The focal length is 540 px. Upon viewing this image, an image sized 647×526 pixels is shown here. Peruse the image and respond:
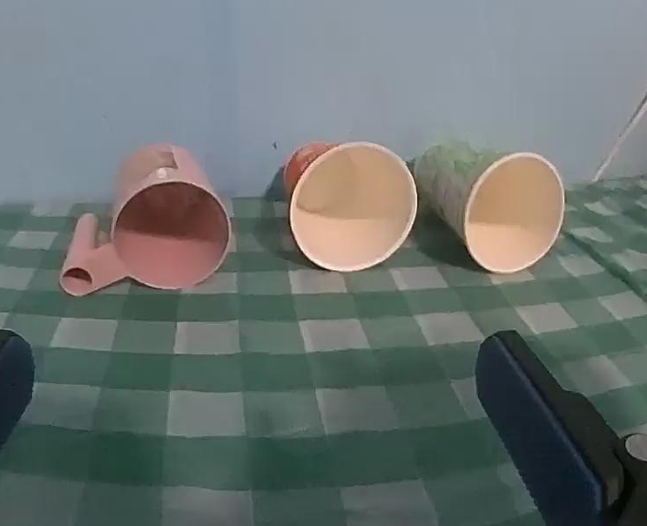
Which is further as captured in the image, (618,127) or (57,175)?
(618,127)

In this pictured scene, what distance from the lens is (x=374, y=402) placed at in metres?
0.25

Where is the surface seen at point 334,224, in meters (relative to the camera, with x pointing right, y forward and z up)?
(0.009, 0.411, 0.029)

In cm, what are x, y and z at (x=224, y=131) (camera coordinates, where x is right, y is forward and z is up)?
(-8.3, 43.3, 10.9)

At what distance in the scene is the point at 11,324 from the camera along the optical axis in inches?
10.76

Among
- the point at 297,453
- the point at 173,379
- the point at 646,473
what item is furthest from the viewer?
the point at 173,379

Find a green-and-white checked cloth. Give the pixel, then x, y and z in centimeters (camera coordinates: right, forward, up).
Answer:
(256, 425), at (-2.8, 23.5, -7.4)

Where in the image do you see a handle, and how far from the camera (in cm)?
[87, 259], 30.5 cm

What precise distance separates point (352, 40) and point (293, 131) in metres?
0.09

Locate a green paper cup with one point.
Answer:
[503, 207]

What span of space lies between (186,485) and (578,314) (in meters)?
0.26

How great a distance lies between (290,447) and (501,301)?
0.18 meters

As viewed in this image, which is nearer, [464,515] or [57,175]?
[464,515]

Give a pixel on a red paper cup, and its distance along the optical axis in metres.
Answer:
(349, 203), 0.410 metres

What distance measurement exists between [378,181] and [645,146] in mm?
407

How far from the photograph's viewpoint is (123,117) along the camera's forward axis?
1.334 ft

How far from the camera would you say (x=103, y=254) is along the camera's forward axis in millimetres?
307

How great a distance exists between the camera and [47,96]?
15.02 inches

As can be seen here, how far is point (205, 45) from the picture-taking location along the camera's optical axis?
0.40m

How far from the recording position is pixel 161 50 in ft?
1.27

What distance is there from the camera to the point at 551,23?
0.46m
